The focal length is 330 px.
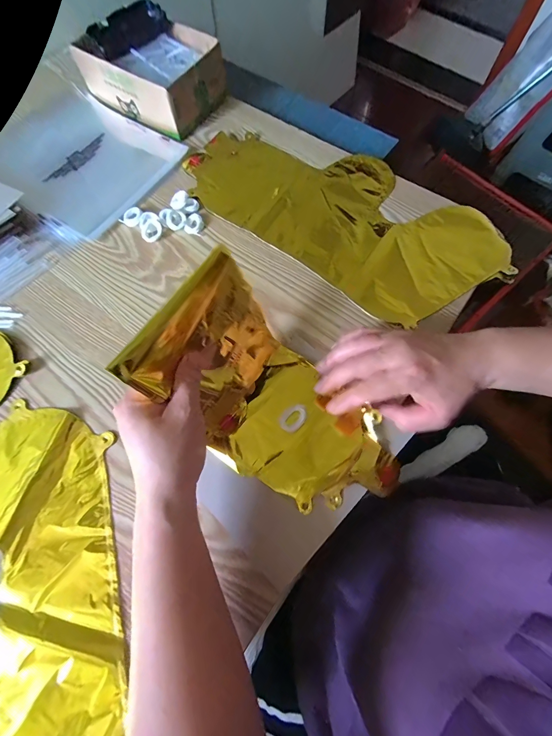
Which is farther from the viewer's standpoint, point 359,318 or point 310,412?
point 359,318

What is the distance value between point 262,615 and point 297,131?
61.8 cm

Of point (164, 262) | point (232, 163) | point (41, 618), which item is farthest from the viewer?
point (232, 163)

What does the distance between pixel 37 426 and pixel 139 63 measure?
1.688ft

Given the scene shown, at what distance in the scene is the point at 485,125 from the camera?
1.543m

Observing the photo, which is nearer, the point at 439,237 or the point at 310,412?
the point at 310,412

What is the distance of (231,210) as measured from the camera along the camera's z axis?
44.6 centimetres

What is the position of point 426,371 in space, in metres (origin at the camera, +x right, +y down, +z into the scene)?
(0.122, 0.003, 0.266)

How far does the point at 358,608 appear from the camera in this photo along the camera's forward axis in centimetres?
32.8

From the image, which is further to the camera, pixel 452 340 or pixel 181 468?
pixel 452 340

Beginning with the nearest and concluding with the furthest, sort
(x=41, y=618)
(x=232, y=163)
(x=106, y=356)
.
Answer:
(x=41, y=618) < (x=106, y=356) < (x=232, y=163)

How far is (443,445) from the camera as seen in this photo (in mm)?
501

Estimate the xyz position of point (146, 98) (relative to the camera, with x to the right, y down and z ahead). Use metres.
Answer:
(-0.185, -0.383, 0.467)

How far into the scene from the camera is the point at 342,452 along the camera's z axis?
1.052ft

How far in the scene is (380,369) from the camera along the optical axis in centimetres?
28.1

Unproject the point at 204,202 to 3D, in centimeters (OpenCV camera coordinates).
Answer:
(-9.8, -22.8, 45.0)

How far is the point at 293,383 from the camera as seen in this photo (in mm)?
349

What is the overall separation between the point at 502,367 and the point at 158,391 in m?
0.286

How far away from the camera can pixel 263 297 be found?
0.395 metres

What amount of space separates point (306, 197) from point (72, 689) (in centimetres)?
56.2

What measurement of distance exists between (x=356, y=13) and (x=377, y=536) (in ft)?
7.532

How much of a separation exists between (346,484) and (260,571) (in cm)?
10.9

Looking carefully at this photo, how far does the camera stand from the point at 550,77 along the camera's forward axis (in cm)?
139.2
